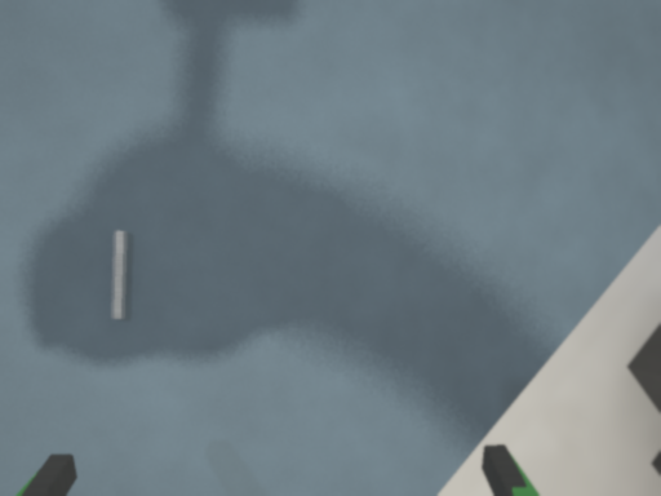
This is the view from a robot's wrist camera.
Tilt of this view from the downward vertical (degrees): 20
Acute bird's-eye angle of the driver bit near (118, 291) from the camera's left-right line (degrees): 89
